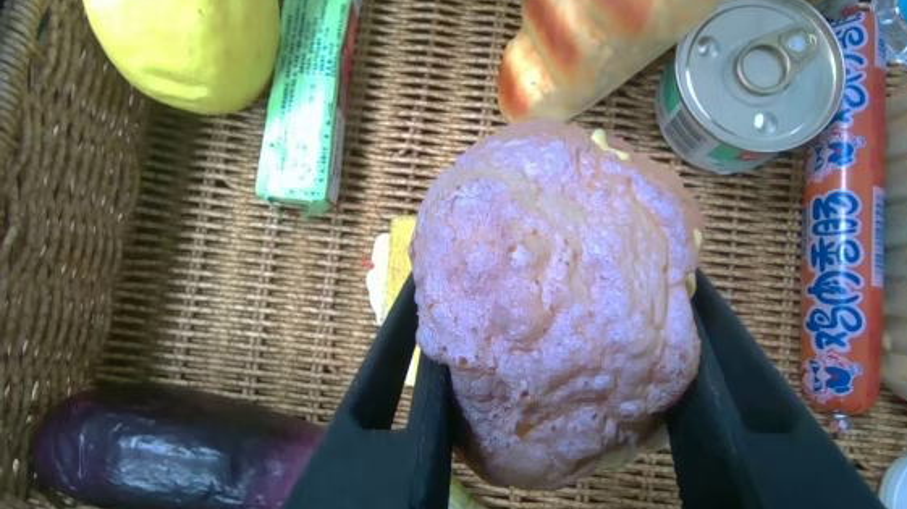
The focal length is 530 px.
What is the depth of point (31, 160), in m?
0.17
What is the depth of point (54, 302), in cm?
18.9
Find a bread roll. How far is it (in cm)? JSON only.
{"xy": [556, 301], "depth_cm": 7.5}
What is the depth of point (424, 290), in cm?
8.4
